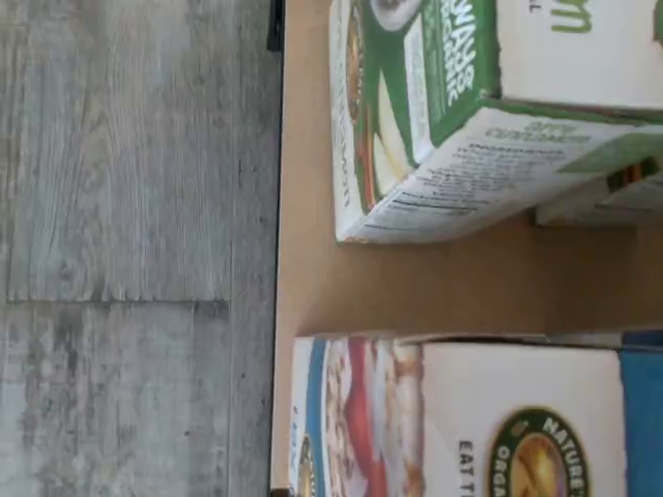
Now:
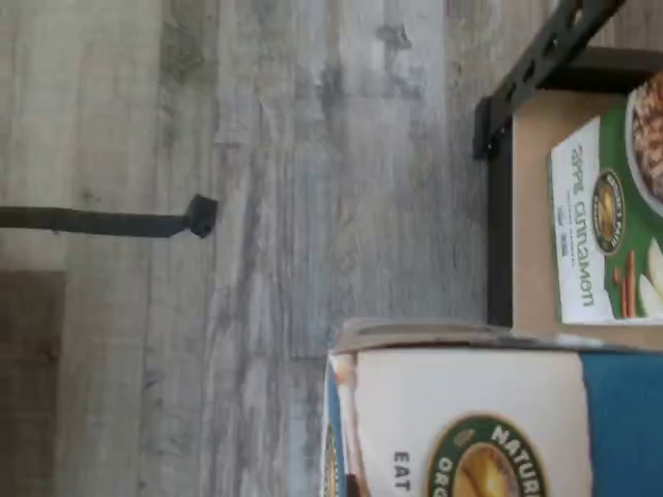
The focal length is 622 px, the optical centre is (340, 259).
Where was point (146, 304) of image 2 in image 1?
out of view
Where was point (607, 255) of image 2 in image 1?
[354, 123]
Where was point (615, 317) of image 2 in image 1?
[363, 210]
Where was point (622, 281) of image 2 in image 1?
[363, 152]
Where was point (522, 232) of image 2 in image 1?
[293, 123]
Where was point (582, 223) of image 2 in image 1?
[342, 92]
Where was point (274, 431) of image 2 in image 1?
out of view
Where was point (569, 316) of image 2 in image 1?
[339, 229]
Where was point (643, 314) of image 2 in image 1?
[379, 191]
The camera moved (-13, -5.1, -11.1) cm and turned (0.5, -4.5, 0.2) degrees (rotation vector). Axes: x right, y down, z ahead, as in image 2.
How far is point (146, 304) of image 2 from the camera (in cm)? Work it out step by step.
In image 1: out of view, so can't triangulate
Estimated depth ≈ 51.0 cm
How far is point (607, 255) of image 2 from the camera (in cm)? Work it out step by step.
In image 1: (354, 123)
Lens distortion: small
Without the rotation = (354, 123) rotated by (-0.5, 4.5, -0.2) degrees = (403, 128)
Shift in x = 403 − 607 = -204 px
Pixels from centre = 403 − 340 = 63 px
Depth = (focal length × move right − pixels from centre × move ahead) / shift = (622 × (-13) − 63 × (-11.1)) / (-204) = (-8086 − (-699.3)) / (-204) = -7386.7 / (-204) = 36.2 cm
